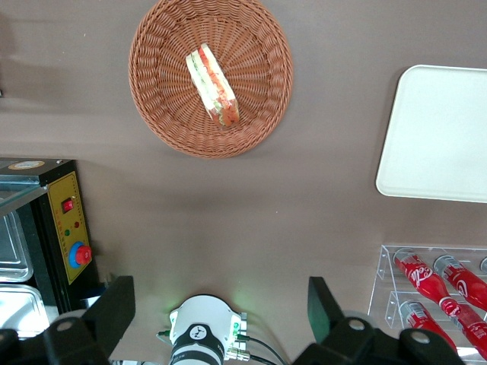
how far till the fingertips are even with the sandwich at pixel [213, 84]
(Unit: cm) 35.5 centimetres
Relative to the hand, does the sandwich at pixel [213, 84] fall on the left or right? left
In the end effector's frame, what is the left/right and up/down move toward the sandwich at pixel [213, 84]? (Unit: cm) left by 3.9 centimetres, up by 16.4 centimetres
